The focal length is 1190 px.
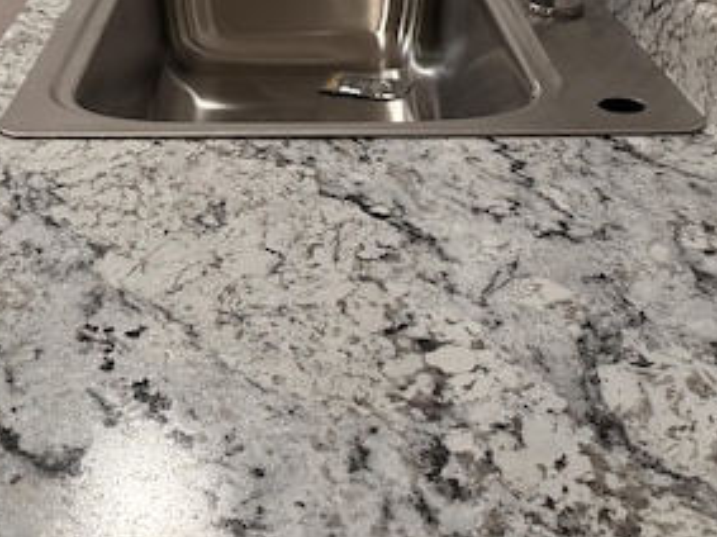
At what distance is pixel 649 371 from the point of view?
597mm

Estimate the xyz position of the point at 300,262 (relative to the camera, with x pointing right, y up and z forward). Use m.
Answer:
(-0.03, 0.00, 0.68)

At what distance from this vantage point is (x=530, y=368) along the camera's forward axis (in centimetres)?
60

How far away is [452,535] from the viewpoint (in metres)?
0.49

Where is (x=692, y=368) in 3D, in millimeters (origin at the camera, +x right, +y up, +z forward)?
(163, -48, 599)

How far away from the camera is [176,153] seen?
82 cm

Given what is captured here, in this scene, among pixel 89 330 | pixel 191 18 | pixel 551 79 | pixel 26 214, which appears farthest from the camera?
pixel 191 18

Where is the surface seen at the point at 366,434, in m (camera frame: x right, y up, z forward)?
(0.00, -0.07, 0.55)

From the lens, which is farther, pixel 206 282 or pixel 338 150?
pixel 338 150

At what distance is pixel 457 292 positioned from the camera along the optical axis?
660 millimetres

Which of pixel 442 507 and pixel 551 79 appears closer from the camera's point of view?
pixel 442 507

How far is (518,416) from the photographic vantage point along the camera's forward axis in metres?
0.56

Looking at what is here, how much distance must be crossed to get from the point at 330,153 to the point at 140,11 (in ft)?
1.89

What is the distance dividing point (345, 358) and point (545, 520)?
141mm

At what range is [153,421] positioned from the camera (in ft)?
1.80

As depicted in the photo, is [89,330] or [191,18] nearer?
[89,330]

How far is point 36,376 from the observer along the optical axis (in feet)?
1.90

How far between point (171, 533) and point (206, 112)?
930mm

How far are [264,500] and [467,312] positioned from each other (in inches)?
7.2

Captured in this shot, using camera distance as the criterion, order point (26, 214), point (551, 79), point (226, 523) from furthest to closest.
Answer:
point (551, 79)
point (26, 214)
point (226, 523)

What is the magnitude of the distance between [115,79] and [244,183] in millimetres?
428

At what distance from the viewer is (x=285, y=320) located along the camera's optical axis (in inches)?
24.8

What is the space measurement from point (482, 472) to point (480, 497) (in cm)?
2
